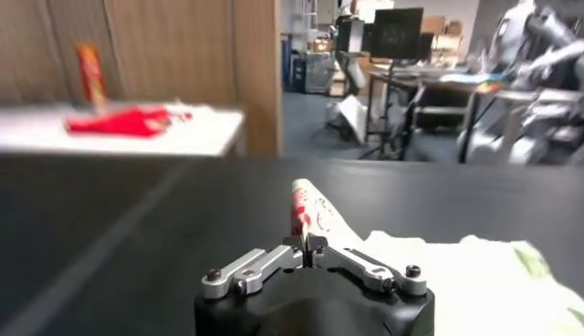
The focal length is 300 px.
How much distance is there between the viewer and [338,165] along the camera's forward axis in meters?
0.581

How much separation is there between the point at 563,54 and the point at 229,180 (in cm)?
269.6

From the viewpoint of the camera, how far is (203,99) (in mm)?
1371

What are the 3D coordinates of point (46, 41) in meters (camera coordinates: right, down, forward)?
(-1.156, -0.596, 1.393)

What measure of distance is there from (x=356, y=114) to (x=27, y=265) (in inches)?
126.06

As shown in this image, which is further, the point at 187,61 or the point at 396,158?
the point at 396,158

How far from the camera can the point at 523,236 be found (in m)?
0.381

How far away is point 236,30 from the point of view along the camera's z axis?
1.257 metres

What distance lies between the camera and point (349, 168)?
1.866 feet

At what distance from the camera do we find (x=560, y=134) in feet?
8.674

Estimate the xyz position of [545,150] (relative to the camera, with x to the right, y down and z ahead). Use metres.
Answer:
(2.294, -0.169, 2.692)

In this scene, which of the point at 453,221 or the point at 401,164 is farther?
the point at 401,164

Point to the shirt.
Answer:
(315,212)

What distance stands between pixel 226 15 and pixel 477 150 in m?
2.367

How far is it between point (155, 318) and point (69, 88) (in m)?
1.657

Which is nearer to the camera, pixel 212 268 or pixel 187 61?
pixel 212 268

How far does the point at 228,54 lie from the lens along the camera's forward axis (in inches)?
51.98

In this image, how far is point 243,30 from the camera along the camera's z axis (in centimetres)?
116.2
